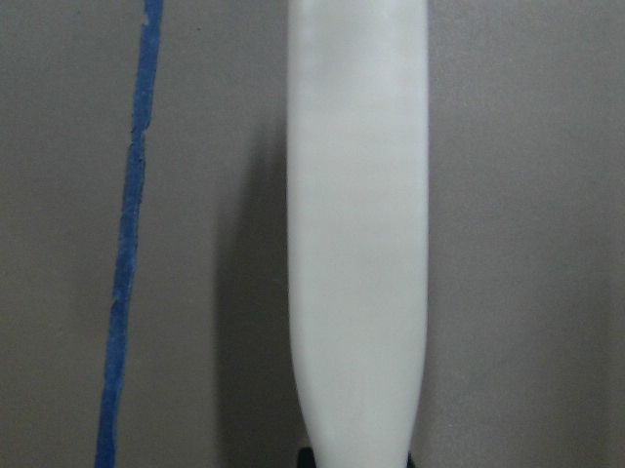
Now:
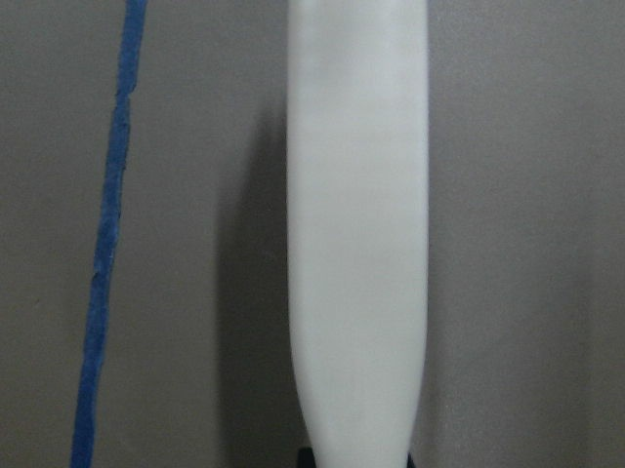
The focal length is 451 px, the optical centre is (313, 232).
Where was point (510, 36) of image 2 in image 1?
[507, 68]
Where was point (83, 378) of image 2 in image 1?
[104, 402]
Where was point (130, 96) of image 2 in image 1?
[145, 132]
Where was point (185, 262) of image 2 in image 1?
[198, 290]
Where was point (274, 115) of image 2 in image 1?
[282, 149]
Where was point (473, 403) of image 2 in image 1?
[475, 422]
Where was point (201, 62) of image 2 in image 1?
[212, 100]
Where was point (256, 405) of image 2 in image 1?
[268, 426]
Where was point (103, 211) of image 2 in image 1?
[120, 242]
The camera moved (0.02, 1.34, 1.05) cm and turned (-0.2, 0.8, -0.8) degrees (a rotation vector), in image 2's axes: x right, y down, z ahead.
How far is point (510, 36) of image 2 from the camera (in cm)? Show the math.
Same point in image 1: (507, 68)
Lens distortion: small
With the camera's turn undone = (507, 68) rotated by (0.2, -0.8, 0.8) degrees = (502, 70)
Parallax in y = 70 - 36 = 34 px
Pixels from centre = 70 - 232 = -162 px
Depth = (focal length · move down - pixels from centre · move ahead) / parallax = (451 · 1.34 - (-162) · 1.05) / 34 = (604.34 - (-170.1)) / 34 = 774.44 / 34 = 22.8 cm
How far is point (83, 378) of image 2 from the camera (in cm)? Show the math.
Same point in image 1: (104, 402)
Lens distortion: small
With the camera's turn undone = (104, 402) rotated by (0.2, -0.8, 0.8) degrees = (94, 398)
Parallax in y = 398 - 378 = 20 px
Pixels from centre = 398 - 232 = 166 px
Depth = (focal length · move down - pixels from centre · move ahead) / parallax = (451 · 1.34 - 166 · 1.05) / 20 = (604.34 - 174.3) / 20 = 430.04 / 20 = 21.5 cm
